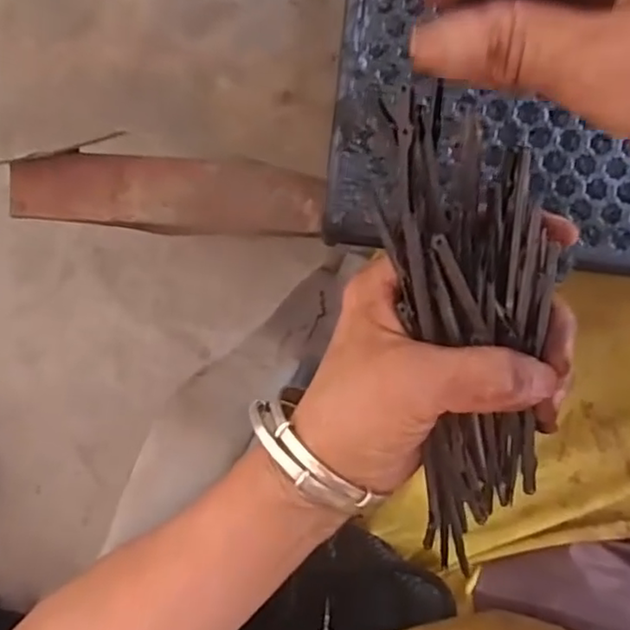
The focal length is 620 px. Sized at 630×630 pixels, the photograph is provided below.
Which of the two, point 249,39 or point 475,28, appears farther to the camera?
point 249,39

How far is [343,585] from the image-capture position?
0.34 metres

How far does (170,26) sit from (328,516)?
25.7 cm

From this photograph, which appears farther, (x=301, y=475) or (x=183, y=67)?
(x=183, y=67)

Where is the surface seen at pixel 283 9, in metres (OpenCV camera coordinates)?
(-0.016, -0.157, 0.320)

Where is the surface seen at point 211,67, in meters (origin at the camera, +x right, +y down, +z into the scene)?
(-0.054, -0.130, 0.328)

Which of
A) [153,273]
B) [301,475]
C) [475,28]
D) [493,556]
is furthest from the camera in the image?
[153,273]

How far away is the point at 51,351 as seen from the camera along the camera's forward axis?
2.911 ft

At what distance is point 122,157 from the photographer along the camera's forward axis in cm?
34.9

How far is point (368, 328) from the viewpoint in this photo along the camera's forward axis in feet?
0.75

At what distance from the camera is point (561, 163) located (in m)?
0.24

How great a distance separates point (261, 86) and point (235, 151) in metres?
0.04

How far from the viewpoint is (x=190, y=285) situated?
34.69 inches

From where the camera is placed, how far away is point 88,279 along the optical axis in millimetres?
879

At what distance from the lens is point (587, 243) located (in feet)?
0.80

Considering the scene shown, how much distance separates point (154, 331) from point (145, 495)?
622 millimetres

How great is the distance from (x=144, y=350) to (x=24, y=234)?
230 millimetres

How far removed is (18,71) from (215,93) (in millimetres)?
107

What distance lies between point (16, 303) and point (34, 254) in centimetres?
7.9

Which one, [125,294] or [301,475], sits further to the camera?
[125,294]

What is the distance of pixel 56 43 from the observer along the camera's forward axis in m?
0.33

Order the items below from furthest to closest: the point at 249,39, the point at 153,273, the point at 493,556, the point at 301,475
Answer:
1. the point at 153,273
2. the point at 493,556
3. the point at 249,39
4. the point at 301,475

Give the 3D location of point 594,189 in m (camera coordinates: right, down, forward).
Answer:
(0.108, -0.048, 0.241)
